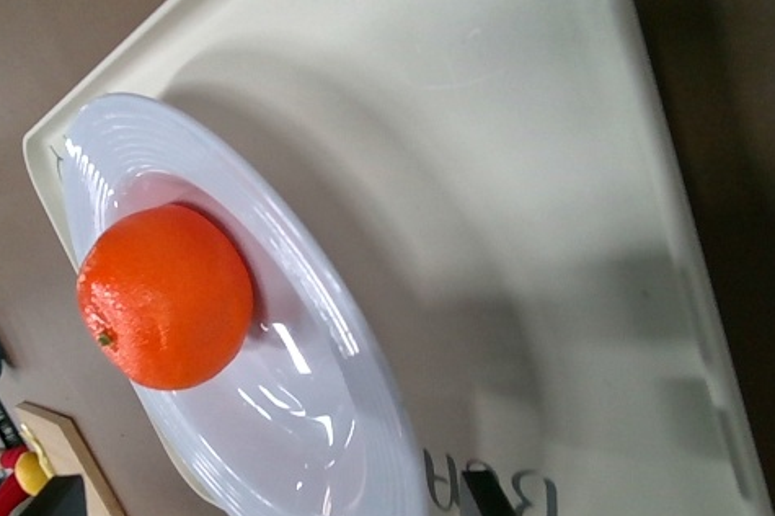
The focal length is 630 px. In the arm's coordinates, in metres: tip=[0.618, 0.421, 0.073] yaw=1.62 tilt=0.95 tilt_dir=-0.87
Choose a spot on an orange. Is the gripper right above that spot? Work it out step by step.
Orange: at (162, 298)
Where the gripper would land: (371, 405)
Error right in the picture ≈ -0.086 m
Error up in the picture ≈ -0.002 m
Picture right, in the arm's axes = (cos(yaw), sin(yaw)) = (cos(1.62), sin(1.62)) = (-0.049, 0.999)
Picture up, in the arm's axes = (-sin(yaw), cos(yaw)) = (-0.999, -0.049)
Move = error right × picture right + error up × picture up = -0.086 × (-0.049, 0.999) + (-0.002) × (-0.999, -0.049) = (0.006, -0.086) m
New position = tip + move = (0.618, 0.421) + (0.006, -0.086) = (0.624, 0.335) m
Length of the move = √(0.006² + (-0.086)²) = 0.086 m
Lined up (within 0.02 m)? 0.086 ≥ 0.02, so no
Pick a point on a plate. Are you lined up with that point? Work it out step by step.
Plate: at (314, 412)
Where the gripper would land: (371, 405)
Error right in the picture ≈ -0.058 m
Error up in the picture ≈ -0.078 m
Picture right, in the arm's axes = (cos(yaw), sin(yaw)) = (cos(1.62), sin(1.62)) = (-0.049, 0.999)
Picture up, in the arm's axes = (-sin(yaw), cos(yaw)) = (-0.999, -0.049)
Move = error right × picture right + error up × picture up = -0.058 × (-0.049, 0.999) + (-0.078) × (-0.999, -0.049) = (0.081, -0.054) m
New position = tip + move = (0.618, 0.421) + (0.081, -0.054) = (0.699, 0.367) m
Length of the move = √(0.081² + (-0.054)²) = 0.097 m
Lined up (within 0.02 m)? 0.097 ≥ 0.02, so no
